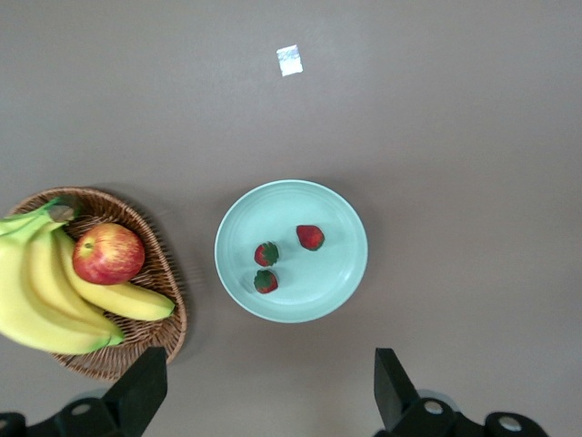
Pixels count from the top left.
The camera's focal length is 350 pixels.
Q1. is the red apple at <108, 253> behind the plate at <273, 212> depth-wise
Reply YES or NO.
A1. NO

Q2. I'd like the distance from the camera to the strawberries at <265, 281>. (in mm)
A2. Around 461 mm

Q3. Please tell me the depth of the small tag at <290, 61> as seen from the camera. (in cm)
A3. Around 41.5 cm

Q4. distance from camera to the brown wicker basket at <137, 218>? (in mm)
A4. Around 425 mm

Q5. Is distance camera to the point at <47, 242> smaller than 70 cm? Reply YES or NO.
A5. YES

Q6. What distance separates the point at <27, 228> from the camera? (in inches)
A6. Around 14.5 in

